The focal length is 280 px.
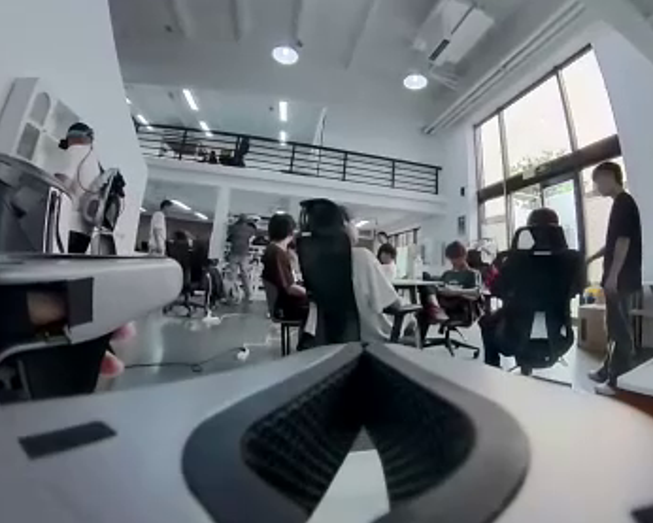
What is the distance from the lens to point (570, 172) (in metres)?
3.424

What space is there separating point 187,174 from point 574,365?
284.93 inches

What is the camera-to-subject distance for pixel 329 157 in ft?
21.800

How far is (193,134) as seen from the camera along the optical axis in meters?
6.334

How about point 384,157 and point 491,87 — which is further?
point 384,157

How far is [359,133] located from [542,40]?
4606 millimetres

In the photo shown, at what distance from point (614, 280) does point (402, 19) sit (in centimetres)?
596.2

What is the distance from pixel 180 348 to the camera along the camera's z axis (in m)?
2.517

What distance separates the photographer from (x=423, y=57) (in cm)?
523.8

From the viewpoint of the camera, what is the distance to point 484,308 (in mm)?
2758

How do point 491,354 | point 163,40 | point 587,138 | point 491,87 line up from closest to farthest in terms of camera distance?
1. point 491,354
2. point 587,138
3. point 491,87
4. point 163,40

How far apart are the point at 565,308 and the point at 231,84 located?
7.480 metres

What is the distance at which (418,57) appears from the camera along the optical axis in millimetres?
5306

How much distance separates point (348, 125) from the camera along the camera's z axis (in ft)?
21.582

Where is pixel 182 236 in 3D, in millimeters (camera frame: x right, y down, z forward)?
(-2001, -284, 3799)

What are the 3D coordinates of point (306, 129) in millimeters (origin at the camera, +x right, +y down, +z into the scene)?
(-647, -3783, 7656)

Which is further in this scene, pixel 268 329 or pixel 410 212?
pixel 410 212

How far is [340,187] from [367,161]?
3.734 ft

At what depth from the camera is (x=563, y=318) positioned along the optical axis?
141.6 cm

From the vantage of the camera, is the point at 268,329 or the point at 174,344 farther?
the point at 268,329

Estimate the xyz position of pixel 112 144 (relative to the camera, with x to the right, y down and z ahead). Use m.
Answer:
(-2.663, -1.286, 2.910)

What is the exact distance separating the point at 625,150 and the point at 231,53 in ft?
26.321

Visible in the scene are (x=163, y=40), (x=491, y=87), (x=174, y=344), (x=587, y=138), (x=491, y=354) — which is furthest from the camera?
(x=163, y=40)
